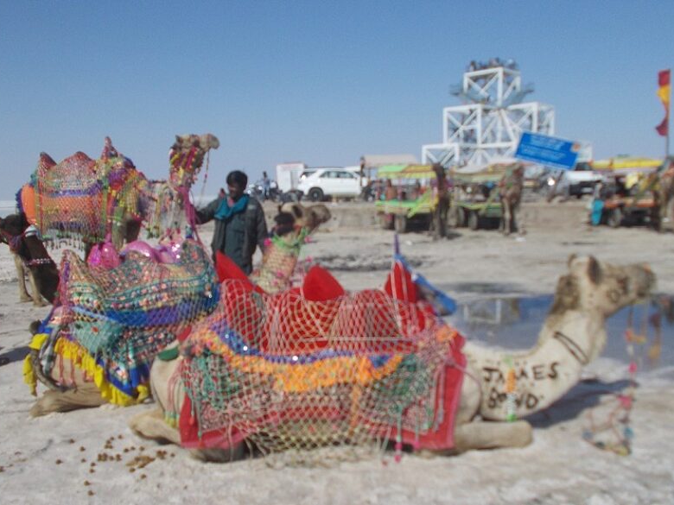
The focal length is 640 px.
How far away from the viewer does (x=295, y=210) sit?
15.9 feet

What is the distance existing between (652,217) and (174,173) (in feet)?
48.4

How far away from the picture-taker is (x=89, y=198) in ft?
18.2

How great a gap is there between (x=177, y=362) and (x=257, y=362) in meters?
0.56

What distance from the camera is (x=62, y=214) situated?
5.64 metres

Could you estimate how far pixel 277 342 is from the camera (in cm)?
359

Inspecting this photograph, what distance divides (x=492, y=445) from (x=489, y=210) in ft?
51.4

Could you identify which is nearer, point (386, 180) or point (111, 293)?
point (111, 293)

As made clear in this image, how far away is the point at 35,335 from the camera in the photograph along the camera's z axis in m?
4.54

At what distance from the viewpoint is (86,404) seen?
14.9 feet

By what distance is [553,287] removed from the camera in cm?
906

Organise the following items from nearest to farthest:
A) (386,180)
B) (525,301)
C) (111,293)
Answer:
(111,293)
(525,301)
(386,180)

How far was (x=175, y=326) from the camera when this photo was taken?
441 cm

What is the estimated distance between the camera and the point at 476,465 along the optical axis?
11.2 ft

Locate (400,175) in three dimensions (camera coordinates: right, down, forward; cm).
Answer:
(245, -297, 2451)

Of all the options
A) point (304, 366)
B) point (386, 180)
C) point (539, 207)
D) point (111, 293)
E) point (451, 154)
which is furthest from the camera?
point (451, 154)

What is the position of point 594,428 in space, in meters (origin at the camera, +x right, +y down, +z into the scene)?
(1.57, 1.08, 3.88)

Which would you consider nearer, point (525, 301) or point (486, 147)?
point (525, 301)

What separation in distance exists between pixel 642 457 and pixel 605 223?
1570 centimetres

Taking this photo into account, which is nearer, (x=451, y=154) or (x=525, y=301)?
(x=525, y=301)

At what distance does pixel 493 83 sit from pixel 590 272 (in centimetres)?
6231

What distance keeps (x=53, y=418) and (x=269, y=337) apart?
193cm

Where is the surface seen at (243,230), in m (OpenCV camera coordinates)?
(-0.83, -0.20, 5.65)
